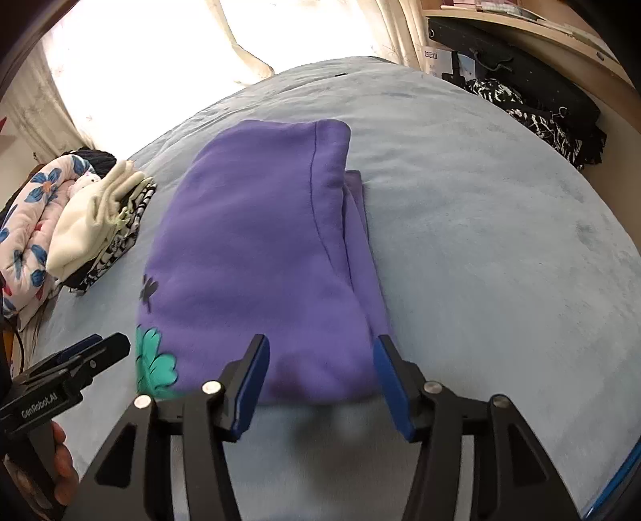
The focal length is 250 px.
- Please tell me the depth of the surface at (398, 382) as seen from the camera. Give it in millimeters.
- ~80 mm
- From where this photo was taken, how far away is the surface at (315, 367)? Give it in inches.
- ~5.6 in
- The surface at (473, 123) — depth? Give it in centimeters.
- ~31.9 cm
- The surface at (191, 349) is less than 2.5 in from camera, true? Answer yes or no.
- no
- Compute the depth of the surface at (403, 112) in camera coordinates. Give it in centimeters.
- ~38.3 cm
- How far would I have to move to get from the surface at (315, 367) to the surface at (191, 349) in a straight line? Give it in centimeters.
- ~8.6 cm
